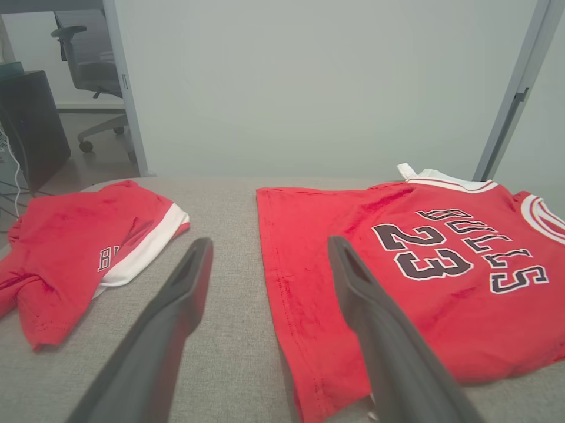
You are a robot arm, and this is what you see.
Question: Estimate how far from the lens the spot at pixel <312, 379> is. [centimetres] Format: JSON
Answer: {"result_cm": 18.4}

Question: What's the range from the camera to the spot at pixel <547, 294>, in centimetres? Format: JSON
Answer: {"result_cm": 27.2}

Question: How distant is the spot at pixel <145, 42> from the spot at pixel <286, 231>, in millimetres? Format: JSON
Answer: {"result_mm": 658}

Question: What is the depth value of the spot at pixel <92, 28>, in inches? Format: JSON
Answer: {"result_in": 56.4}

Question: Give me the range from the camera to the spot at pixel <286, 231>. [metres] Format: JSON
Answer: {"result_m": 0.357}

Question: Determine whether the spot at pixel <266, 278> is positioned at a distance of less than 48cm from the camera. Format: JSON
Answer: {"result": true}

